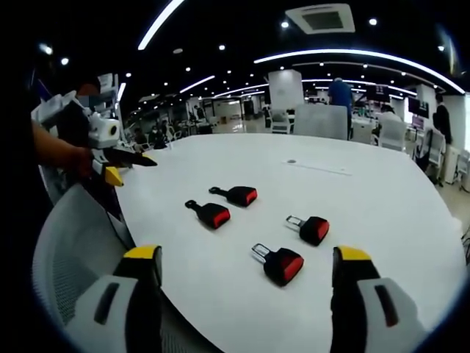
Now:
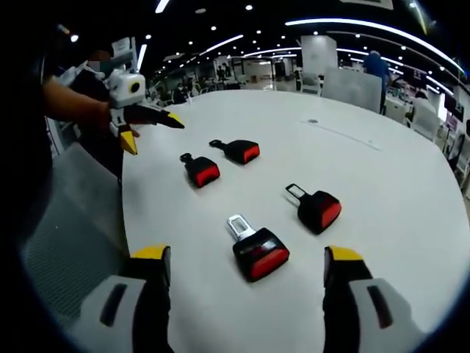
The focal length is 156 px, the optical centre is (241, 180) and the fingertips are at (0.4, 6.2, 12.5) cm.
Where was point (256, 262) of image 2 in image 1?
[285, 269]
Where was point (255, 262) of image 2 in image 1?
[285, 270]
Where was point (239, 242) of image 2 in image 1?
[268, 259]
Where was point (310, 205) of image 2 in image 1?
[307, 227]
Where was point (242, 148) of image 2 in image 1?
[243, 193]
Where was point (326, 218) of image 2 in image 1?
[320, 233]
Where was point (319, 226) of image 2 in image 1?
[317, 240]
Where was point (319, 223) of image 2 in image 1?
[317, 237]
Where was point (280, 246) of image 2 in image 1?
[298, 256]
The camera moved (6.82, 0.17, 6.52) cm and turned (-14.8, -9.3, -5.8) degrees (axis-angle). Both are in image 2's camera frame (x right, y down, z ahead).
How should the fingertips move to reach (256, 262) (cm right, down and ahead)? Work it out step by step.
Match in image 1: (285, 269)
Lens distortion: too large to triangulate
Depth ≈ 13.6 cm
Right of the camera ≈ 1.5 cm
Down from the camera ≈ 7.9 cm
From the fingertips = (right, down, depth) - fingertips = (1.5, 7.9, 13.6) - (0.4, 6.2, 12.5) = (1.1, 1.7, 1.1) cm
Would the fingertips close on that exact spot? maybe
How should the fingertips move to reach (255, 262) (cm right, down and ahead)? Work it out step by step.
Match in image 1: (285, 270)
Lens distortion: too large to triangulate
Depth ≈ 13.6 cm
Right of the camera ≈ 1.4 cm
Down from the camera ≈ 8.0 cm
From the fingertips = (right, down, depth) - fingertips = (1.4, 8.0, 13.6) - (0.4, 6.2, 12.5) = (1.0, 1.8, 1.1) cm
Would the fingertips close on that exact spot? no
